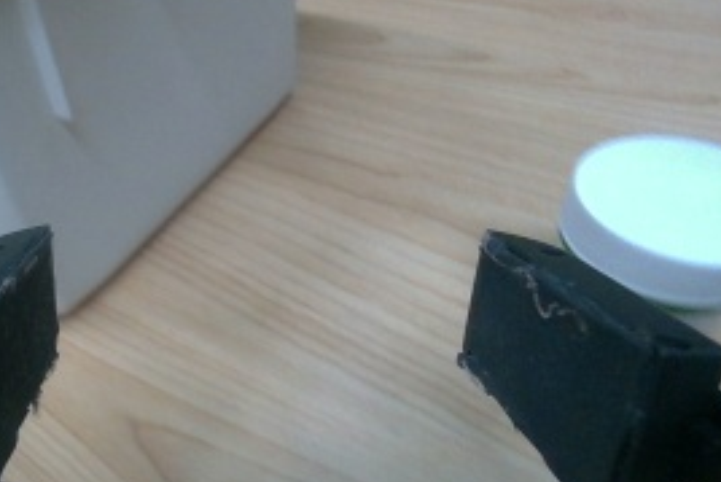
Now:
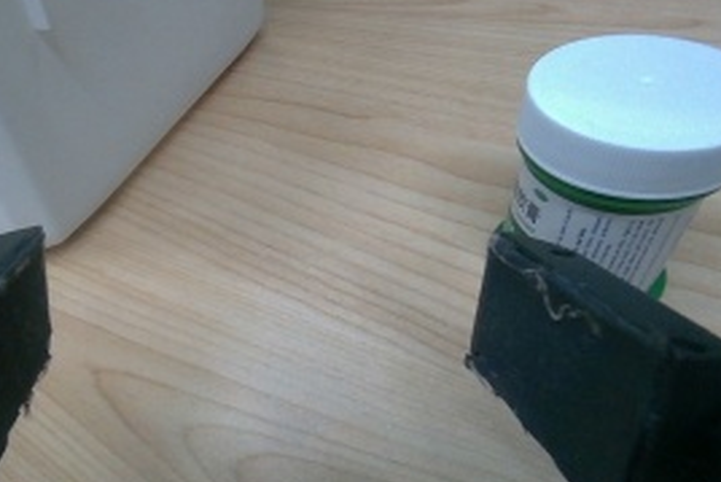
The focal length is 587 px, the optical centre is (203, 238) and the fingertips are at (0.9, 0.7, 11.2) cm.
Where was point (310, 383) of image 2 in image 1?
[345, 449]
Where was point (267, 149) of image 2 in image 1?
[300, 202]
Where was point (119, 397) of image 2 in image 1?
[156, 449]
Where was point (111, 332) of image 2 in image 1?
[149, 384]
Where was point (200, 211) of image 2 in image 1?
[233, 262]
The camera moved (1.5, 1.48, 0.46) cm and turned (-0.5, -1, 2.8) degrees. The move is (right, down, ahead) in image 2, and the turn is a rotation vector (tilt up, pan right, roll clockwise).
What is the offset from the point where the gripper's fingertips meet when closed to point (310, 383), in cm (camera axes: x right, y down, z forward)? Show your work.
Match in image 1: (345, 449)
Lens distortion: small
With the camera's turn undone = (345, 449) rotated by (0.5, 1, -2.8) degrees = (365, 437)
Parallax in x = 365 − 310 = 55 px
Pixels from centre = 365 − 203 = 162 px
Depth = (focal length × move right − pixels from centre × move ahead) ÷ parallax = (587 × 1.5 − 162 × 0.46) ÷ 55 = (880.5 − 74.52) ÷ 55 = 805.98 ÷ 55 = 14.7 cm
Right of the camera = (x − centre x) × depth ÷ focal length = (310 − 203) × 14.7 ÷ 587 = 2.7 cm
Down from the camera = (y − centre y) × depth ÷ focal length = (383 − 238) × 14.7 ÷ 587 = 3.6 cm
Offset = (right, down, depth) − fingertips = (2.7, 3.6, 14.7) − (0.9, 0.7, 11.2) = (1.8, 2.9, 3.5) cm
Between the fingers? no
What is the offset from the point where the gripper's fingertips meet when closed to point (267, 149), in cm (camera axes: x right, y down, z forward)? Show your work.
Match in image 1: (300, 202)
Lens distortion: small
With the camera's turn undone = (300, 202) rotated by (0.5, 1, -2.8) degrees = (309, 192)
Parallax in y = 192 − 149 = 43 px
Pixels from centre = 192 − 238 = -46 px
Depth = (focal length × move down − pixels from centre × move ahead) ÷ parallax = (587 × 1.48 − (-46) × 0.46) ÷ 43 = (868.76 − (-21.16)) ÷ 43 = 889.92 ÷ 43 = 20.7 cm
Right of the camera = (x − centre x) × depth ÷ focal length = (267 − 203) × 20.7 ÷ 587 = 2.3 cm
Down from the camera = (y − centre y) × depth ÷ focal length = (149 − 238) × 20.7 ÷ 587 = -3.1 cm
Offset = (right, down, depth) − fingertips = (2.3, -3.1, 20.7) − (0.9, 0.7, 11.2) = (1.4, -3.8, 9.5) cm
Between the fingers? no
